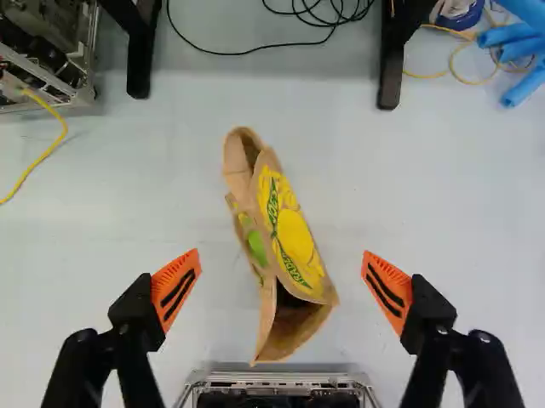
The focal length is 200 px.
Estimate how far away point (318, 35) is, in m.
0.739
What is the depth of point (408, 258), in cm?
70.9
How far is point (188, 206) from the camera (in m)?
0.715
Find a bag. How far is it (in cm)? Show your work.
Pixel: (284, 276)
Opposite edges: (265, 145), (297, 347)
Span in pixels = sqrt((297 - 265)^2 + (347 - 145)^2) = 205 px
Real span ≈ 40.8 cm
Distance = focal length * real span / span in pixels = 200 * 40.8 / 205 = 39.8 cm
